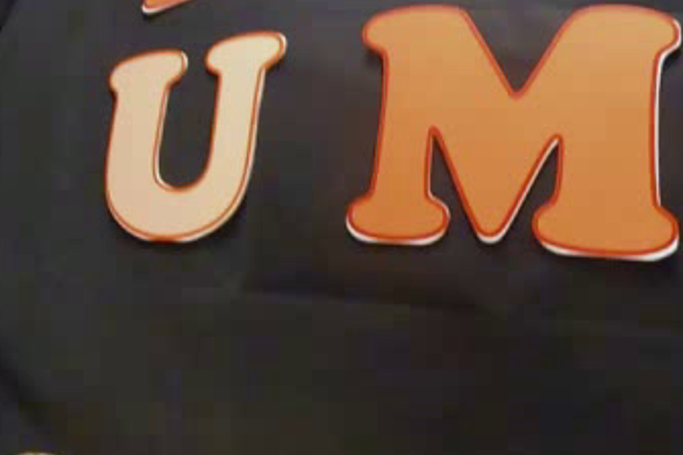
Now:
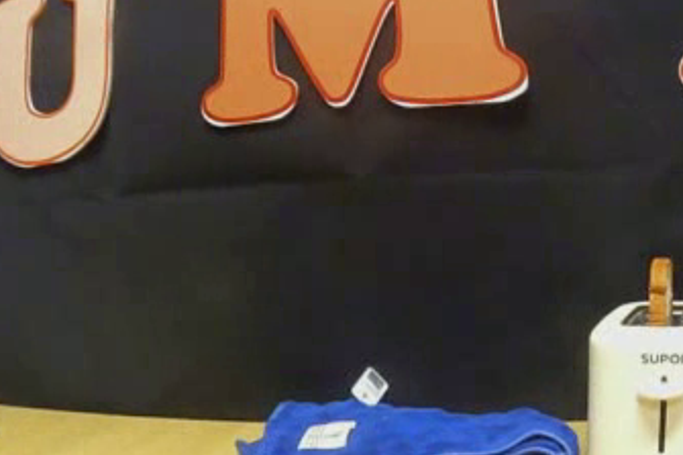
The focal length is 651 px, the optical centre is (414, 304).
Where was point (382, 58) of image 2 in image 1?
[539, 198]
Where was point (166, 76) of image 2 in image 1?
[303, 169]
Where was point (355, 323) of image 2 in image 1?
[466, 452]
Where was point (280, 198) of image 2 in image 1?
[415, 318]
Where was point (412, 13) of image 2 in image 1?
[575, 156]
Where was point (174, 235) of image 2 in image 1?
[297, 336]
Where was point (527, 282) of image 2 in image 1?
[641, 432]
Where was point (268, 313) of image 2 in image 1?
[383, 427]
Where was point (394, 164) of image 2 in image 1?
[531, 304]
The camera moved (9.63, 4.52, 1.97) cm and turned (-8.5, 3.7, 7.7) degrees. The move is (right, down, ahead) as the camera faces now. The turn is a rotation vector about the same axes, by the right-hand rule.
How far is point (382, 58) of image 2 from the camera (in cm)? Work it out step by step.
Match in image 1: (539, 198)
Lens distortion: too large to triangulate
Depth ≈ 63.1 cm
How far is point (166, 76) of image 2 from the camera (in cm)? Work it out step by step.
Match in image 1: (303, 169)
Lens distortion: too large to triangulate
Depth ≈ 69.6 cm
